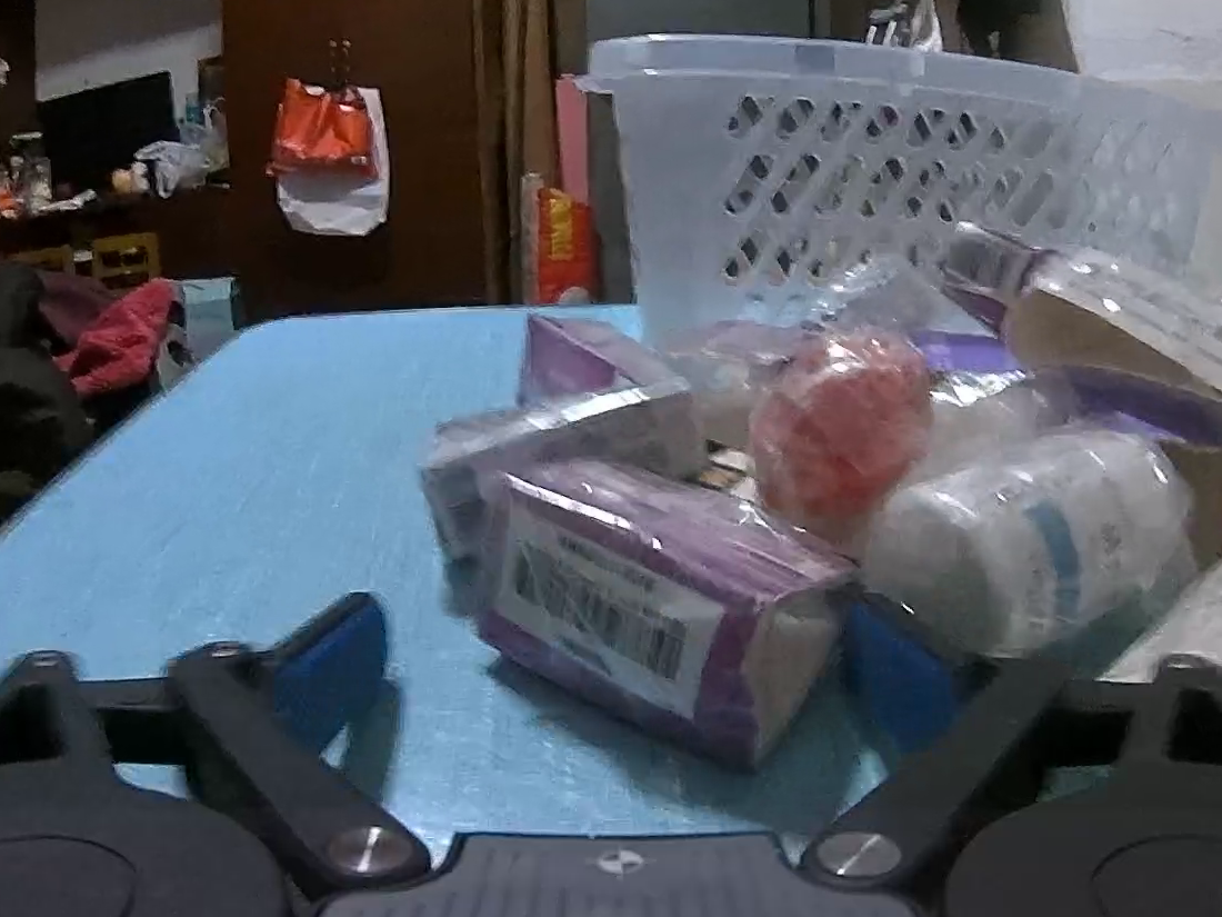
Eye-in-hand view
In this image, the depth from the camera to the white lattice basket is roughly eleven inches.
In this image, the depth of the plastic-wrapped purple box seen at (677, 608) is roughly five inches.
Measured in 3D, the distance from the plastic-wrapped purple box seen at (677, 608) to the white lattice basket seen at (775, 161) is eight inches.
